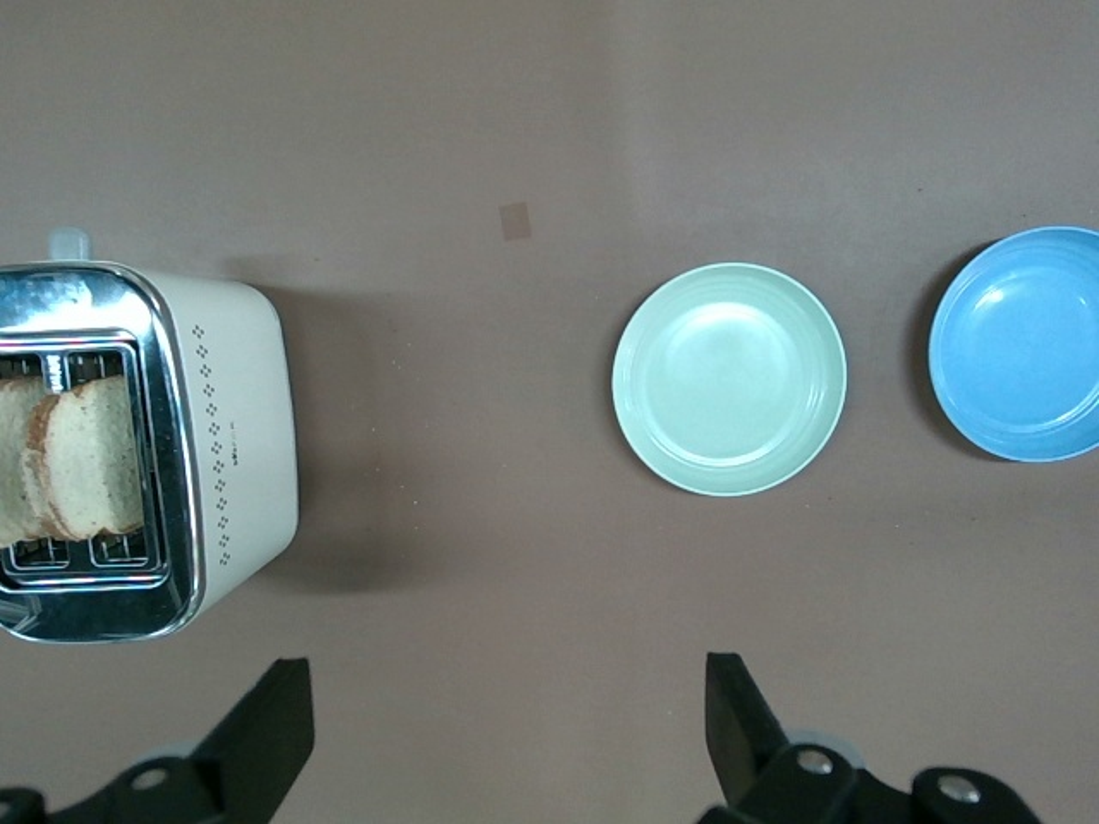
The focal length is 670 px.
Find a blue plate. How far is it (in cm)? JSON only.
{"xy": [1020, 344], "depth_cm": 57.0}
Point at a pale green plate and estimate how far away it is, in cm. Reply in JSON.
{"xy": [728, 378], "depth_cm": 58.1}
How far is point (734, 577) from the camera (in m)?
0.61
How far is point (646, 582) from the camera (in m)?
0.61
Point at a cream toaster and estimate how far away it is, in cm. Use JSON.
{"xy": [234, 431], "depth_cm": 47.8}
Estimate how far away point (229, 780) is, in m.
0.11
